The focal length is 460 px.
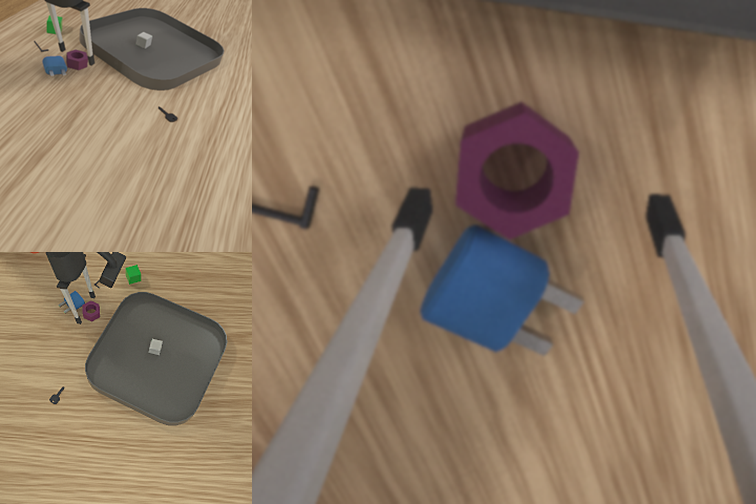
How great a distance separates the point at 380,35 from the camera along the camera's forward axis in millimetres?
143

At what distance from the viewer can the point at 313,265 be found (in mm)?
185

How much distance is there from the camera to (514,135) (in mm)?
141

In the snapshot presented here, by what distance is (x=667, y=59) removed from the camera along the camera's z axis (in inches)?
5.82

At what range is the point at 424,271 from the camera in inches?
7.39

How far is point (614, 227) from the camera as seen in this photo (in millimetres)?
180

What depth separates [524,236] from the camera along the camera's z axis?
7.13 inches

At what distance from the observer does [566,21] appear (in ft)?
0.463

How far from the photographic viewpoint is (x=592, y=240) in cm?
18.3
